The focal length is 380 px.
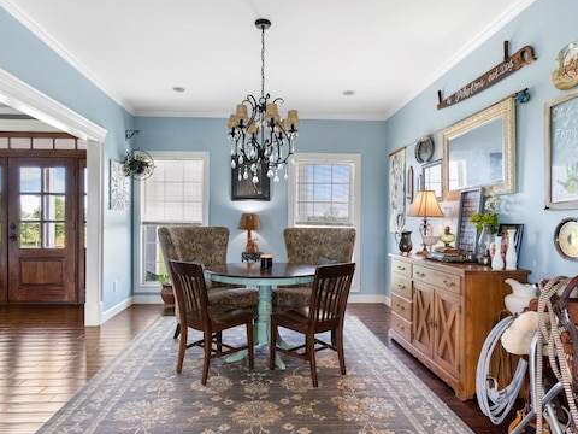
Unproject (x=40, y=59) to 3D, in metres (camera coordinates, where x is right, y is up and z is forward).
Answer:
(-2.10, 1.32, 3.22)

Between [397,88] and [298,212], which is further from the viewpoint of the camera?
[298,212]

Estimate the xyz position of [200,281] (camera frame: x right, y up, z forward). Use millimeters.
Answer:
(-618, -451, 2624)

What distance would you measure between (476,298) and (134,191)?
461cm

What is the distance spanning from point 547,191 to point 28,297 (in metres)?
6.10

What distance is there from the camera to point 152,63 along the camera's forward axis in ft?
12.8

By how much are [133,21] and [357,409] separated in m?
3.31

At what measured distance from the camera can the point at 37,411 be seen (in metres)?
2.29

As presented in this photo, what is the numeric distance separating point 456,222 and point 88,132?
3887mm

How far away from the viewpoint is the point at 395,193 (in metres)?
5.22

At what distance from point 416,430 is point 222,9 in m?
3.13

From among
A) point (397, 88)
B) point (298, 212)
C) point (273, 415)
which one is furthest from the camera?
point (298, 212)

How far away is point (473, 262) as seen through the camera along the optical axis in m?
2.99

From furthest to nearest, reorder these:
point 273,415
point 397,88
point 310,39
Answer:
point 397,88
point 310,39
point 273,415

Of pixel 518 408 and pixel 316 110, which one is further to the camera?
pixel 316 110

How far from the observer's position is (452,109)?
3.80 metres

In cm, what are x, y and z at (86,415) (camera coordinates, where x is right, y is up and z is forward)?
(-123, -120, 224)

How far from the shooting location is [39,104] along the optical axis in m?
3.13

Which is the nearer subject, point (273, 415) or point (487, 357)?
point (487, 357)

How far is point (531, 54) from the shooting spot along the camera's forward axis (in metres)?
2.68

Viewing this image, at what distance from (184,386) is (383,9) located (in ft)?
10.3

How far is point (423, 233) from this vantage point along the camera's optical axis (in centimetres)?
394

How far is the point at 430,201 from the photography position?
3.57m
